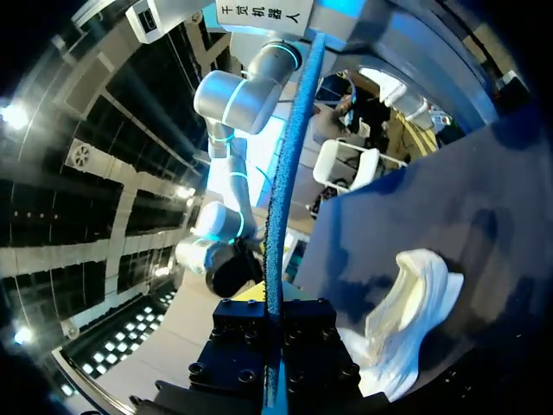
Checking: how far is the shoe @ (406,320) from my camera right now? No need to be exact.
7 inches
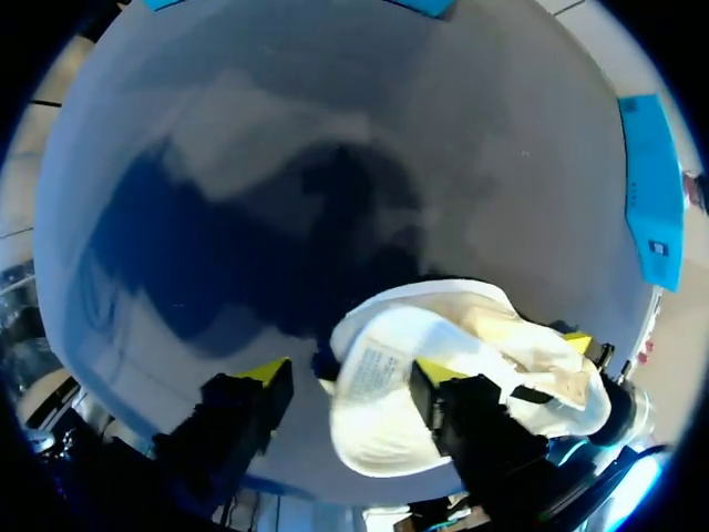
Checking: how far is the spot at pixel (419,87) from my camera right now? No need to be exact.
5 inches
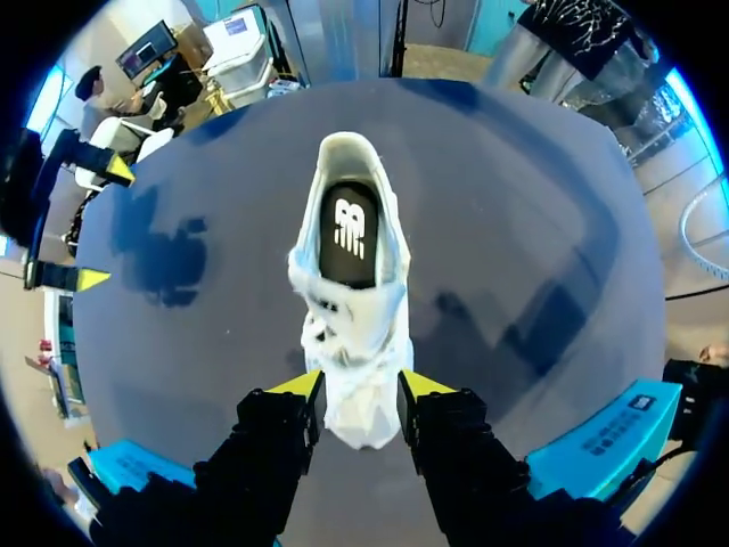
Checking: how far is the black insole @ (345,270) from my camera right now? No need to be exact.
9 inches
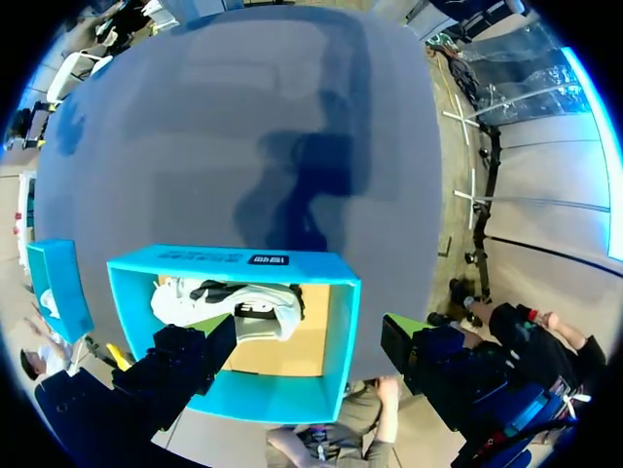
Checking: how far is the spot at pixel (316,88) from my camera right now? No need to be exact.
13 inches
